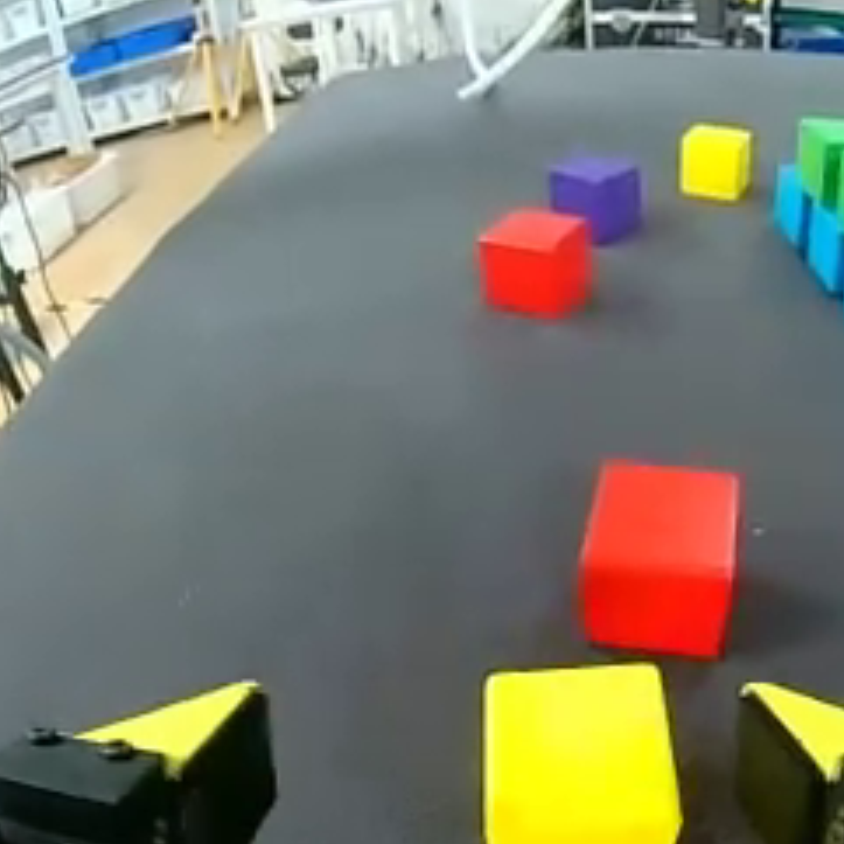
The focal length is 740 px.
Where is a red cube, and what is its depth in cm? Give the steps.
Pixel: (656, 555)
Endpoints: (584, 552), (737, 568)
Size in pixels = √((737 - 584)² + (568 - 552)²) = 154 px
True size ≈ 3.0 cm
Distance from the camera = focal length × true size / size in pixels = 740 × 3.0 / 154 = 14.4 cm
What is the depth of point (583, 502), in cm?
19.5
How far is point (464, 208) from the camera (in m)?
0.365
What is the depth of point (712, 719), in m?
0.142
